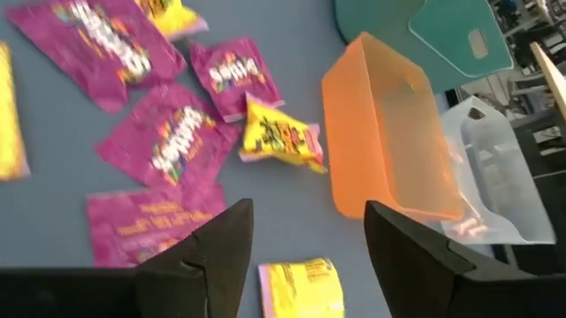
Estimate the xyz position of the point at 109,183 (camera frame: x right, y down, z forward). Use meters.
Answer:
(-0.106, 0.014, 0.171)

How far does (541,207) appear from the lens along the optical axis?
0.400 m

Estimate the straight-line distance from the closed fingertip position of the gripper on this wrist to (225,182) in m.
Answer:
0.122

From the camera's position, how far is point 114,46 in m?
0.191

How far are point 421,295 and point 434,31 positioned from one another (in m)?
0.581

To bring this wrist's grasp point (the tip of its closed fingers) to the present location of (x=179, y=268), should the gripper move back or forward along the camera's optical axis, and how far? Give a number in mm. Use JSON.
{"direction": "back", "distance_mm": 52}

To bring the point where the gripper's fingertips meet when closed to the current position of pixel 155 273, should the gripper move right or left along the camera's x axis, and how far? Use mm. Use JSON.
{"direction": "left", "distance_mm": 28}

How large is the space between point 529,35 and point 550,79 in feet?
13.738

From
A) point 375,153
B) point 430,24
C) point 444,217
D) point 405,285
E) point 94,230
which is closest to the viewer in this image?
point 405,285

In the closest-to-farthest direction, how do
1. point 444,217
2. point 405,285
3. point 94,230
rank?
point 405,285 → point 94,230 → point 444,217

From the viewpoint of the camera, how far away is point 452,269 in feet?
0.197

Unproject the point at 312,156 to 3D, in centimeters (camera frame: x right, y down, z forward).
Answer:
(2.3, -0.3, 24.0)

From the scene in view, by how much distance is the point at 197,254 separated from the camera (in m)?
0.063

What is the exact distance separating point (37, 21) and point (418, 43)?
37.6 centimetres

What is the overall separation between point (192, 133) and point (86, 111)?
0.066 m

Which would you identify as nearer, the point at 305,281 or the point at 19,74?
the point at 19,74

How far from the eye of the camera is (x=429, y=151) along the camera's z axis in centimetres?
32.5

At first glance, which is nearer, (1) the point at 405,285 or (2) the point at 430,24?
(1) the point at 405,285

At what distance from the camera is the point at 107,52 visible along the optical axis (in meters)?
0.188

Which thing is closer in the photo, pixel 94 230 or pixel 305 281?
pixel 94 230

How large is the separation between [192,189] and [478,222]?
1.109 ft

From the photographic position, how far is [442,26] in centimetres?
51.4

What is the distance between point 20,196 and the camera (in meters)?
0.146

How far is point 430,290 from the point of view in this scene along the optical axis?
0.067 metres

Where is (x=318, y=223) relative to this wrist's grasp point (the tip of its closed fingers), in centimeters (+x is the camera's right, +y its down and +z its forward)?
(2.0, 3.8, 15.0)

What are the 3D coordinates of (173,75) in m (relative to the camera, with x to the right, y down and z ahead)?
(-0.081, -0.062, 0.210)

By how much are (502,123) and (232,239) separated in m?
0.520
